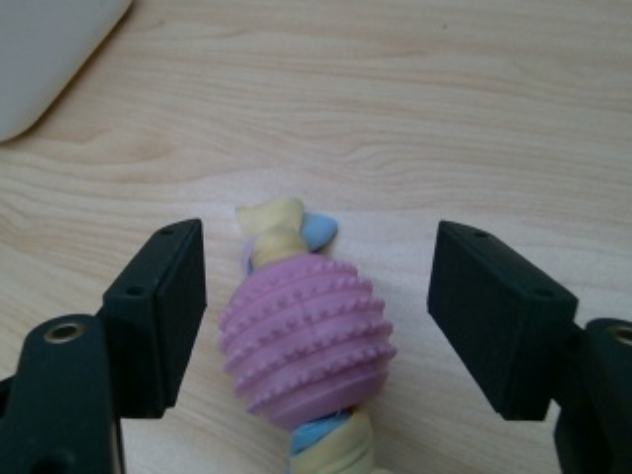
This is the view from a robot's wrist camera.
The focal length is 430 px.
Of the ribbed purple ball near (307, 334) and the spot at (370, 85), which has the smaller depth?
A. the spot at (370, 85)
B. the ribbed purple ball near (307, 334)
-> B. the ribbed purple ball near (307, 334)
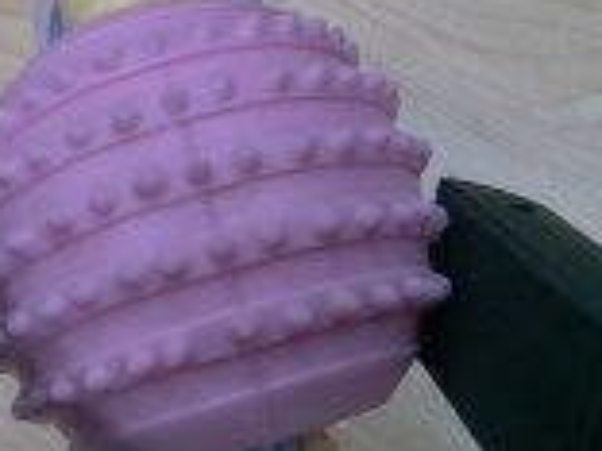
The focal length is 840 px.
Of the spot at (437, 449) and the pink ridged toy near (202, 240), which has the smaller depth?
A. the spot at (437, 449)
B. the pink ridged toy near (202, 240)
-> B. the pink ridged toy near (202, 240)
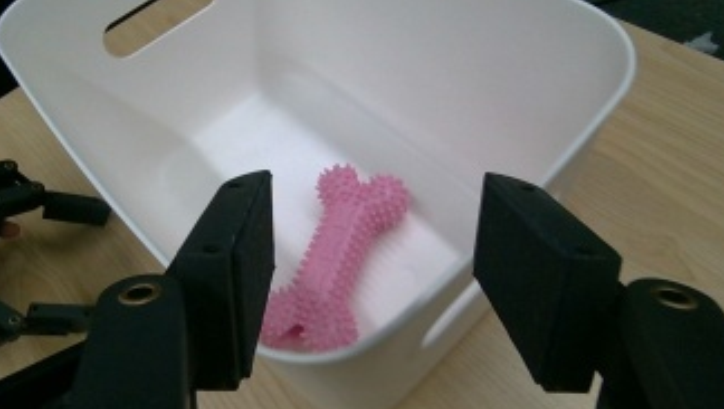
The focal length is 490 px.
Of the pink spiked bone toy near (338, 255) and the white bin near (577, 27), which has the smaller depth?
A. the white bin
B. the pink spiked bone toy
-> A. the white bin
